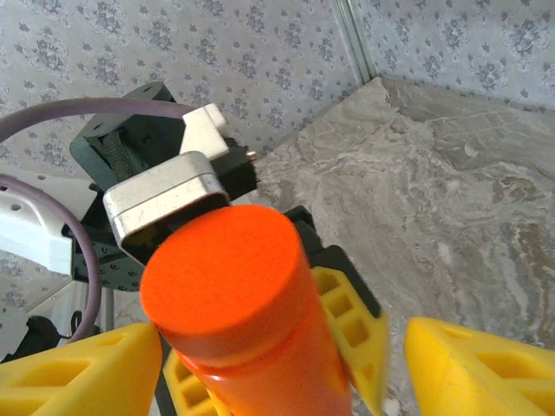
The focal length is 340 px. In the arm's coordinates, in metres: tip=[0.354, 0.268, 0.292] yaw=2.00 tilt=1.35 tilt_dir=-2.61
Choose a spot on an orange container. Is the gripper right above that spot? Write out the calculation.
Orange container: pixel (230, 294)
Spot straight below the gripper: (282, 336)
Error right in the image: about -0.005 m
Error up in the image: about 0.002 m
Image right, in the arm's axes = (cos(yaw), sin(yaw)) = (cos(2.00), sin(2.00)) = (-0.416, 0.909)
Image up, in the arm's axes = (-sin(yaw), cos(yaw)) = (-0.909, -0.416)
Move = error right * image right + error up * image up = -0.005 * (-0.416, 0.909) + 0.002 * (-0.909, -0.416) = (0.000, -0.005) m
Goal = tip + move = (0.354, 0.268) + (0.000, -0.005) = (0.354, 0.263) m
Distance to move = sqrt(0.000^2 + (-0.005)^2) = 0.005 m
Lined up (within 0.02 m)? 0.005 < 0.02, so yes
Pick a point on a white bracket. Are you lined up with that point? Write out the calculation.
White bracket: pixel (31, 236)
Spot straight below the gripper: (282, 336)
Error right in the image: about -0.196 m
Error up in the image: about 0.125 m
Image right, in the arm's axes = (cos(yaw), sin(yaw)) = (cos(2.00), sin(2.00)) = (-0.416, 0.909)
Image up, in the arm's axes = (-sin(yaw), cos(yaw)) = (-0.909, -0.416)
Move = error right * image right + error up * image up = -0.196 * (-0.416, 0.909) + 0.125 * (-0.909, -0.416) = (-0.032, -0.230) m
Goal = tip + move = (0.354, 0.268) + (-0.032, -0.230) = (0.322, 0.038) m
Distance to move = sqrt((-0.032)^2 + (-0.230)^2) = 0.232 m
Lined up (within 0.02 m)? 0.232 >= 0.02, so no
